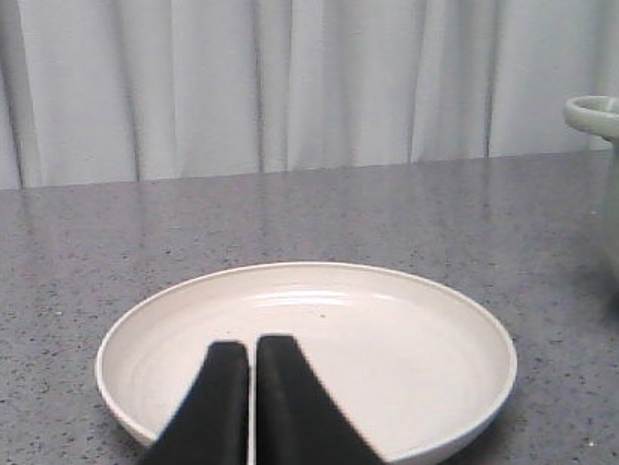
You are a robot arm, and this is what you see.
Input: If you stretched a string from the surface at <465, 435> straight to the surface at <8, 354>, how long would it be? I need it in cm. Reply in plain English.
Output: The direct distance between the surface at <465, 435> and the surface at <8, 354> works out to 26.1 cm.
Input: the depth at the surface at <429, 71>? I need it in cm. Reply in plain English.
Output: The distance between the lens and the surface at <429, 71> is 76.2 cm.
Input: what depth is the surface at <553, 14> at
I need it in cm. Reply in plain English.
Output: Along the camera's viewing axis, the surface at <553, 14> is 76.4 cm out.
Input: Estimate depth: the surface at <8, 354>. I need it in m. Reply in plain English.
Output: In this image, the depth of the surface at <8, 354> is roughly 0.418 m.
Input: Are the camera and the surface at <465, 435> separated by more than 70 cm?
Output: No.
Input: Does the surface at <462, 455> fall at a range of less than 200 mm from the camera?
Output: No.
